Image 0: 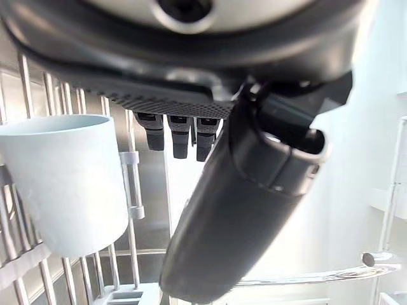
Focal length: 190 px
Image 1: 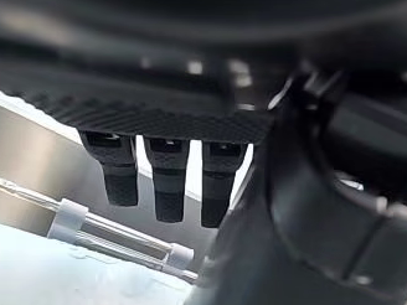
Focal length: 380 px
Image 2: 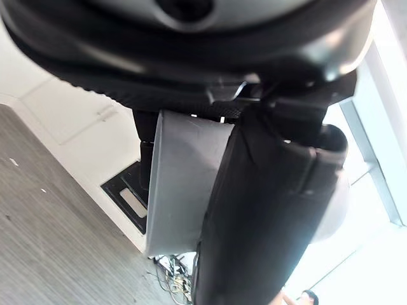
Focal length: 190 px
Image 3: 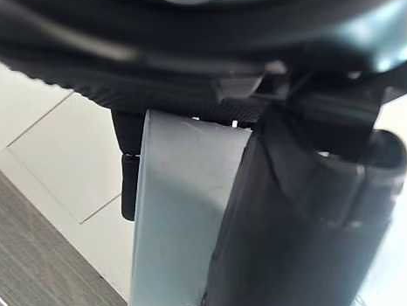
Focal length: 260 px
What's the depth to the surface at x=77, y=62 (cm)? 5
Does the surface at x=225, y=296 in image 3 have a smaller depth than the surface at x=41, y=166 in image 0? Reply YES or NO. YES
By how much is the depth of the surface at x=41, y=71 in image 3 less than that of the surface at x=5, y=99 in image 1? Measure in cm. 30
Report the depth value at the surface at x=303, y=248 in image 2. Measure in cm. 6
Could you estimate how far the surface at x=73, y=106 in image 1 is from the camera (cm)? 8
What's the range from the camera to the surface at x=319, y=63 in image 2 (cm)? 5
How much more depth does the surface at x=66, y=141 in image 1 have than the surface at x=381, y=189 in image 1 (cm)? 30
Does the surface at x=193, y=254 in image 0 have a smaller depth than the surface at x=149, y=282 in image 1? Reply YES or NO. YES
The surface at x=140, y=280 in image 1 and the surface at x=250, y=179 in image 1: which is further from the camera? surface at x=140, y=280 in image 1
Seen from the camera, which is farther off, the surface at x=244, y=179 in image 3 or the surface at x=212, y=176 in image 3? surface at x=212, y=176 in image 3
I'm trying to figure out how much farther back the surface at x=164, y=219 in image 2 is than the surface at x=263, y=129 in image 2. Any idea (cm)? 3
